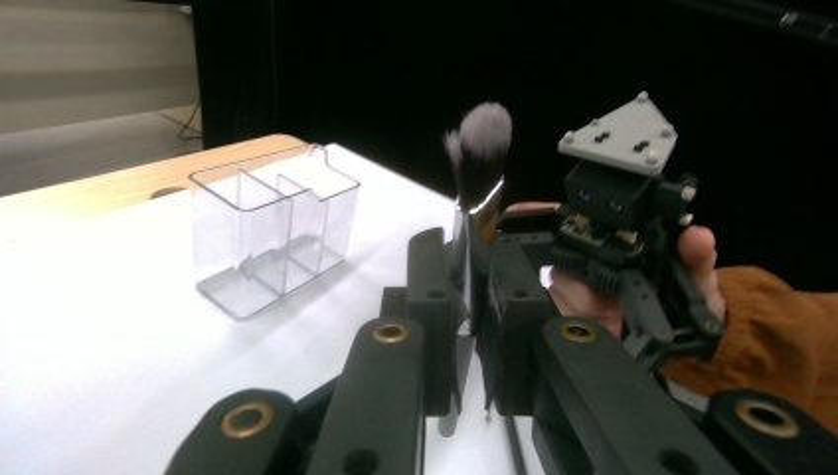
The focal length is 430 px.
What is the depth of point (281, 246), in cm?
32.5
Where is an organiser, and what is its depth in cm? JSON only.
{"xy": [275, 200], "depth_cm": 29.7}
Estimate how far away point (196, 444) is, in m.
0.051
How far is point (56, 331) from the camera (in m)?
0.282
